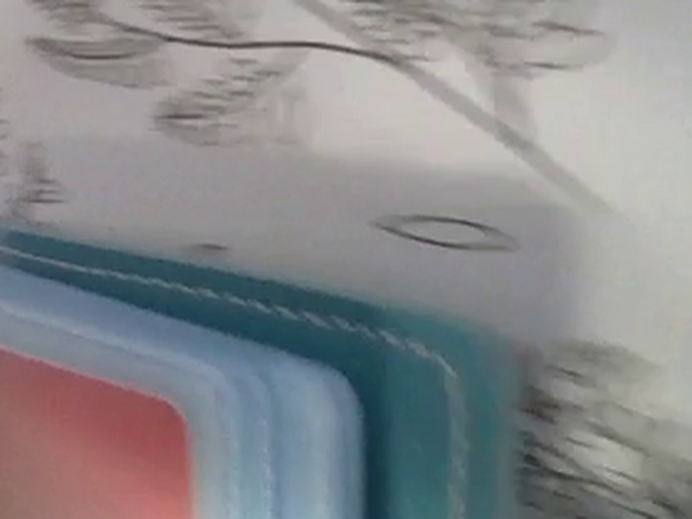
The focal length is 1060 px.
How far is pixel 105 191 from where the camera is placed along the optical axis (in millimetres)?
112

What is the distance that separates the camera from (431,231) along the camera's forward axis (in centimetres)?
9.6

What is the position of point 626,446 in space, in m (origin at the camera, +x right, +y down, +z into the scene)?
(0.022, 0.015, 0.093)

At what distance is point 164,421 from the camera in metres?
0.09

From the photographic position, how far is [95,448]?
0.327 feet

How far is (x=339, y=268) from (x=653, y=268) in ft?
0.09

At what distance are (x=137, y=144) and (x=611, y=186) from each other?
0.151ft

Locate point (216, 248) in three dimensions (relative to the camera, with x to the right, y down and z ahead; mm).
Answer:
(-13, -1, 107)

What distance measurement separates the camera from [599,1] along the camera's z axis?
3.35 inches

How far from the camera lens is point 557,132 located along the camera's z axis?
0.09 meters

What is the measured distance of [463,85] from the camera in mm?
91

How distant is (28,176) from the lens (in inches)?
4.57

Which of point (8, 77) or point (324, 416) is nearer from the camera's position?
point (324, 416)

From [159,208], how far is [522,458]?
0.04 metres

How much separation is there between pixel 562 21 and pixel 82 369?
0.05 metres

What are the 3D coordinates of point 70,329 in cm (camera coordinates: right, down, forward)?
(-2.6, 0.7, 9.8)

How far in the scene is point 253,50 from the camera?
0.10 m

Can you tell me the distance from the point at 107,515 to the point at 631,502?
46 mm
